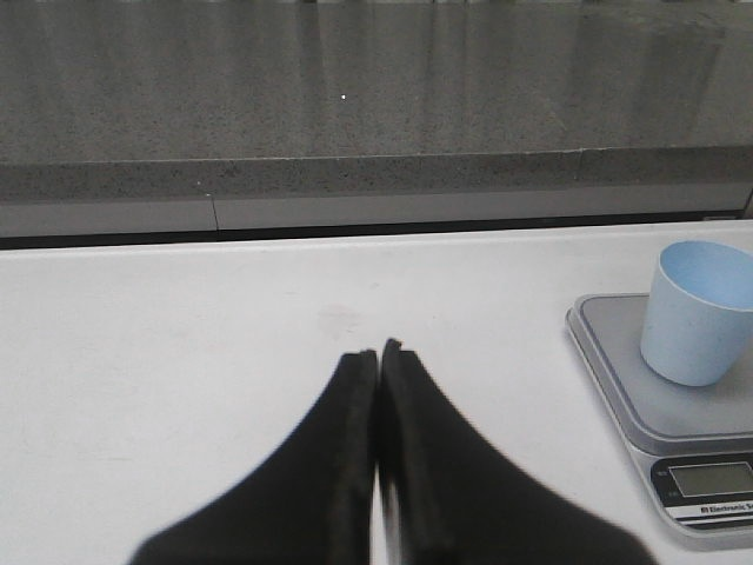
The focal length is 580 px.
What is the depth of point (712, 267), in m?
0.412
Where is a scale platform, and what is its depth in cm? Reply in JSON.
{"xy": [686, 434], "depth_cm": 37.8}
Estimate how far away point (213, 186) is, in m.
0.564
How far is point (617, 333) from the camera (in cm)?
45.4
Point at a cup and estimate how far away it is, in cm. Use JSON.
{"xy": [699, 312], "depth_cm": 36.5}
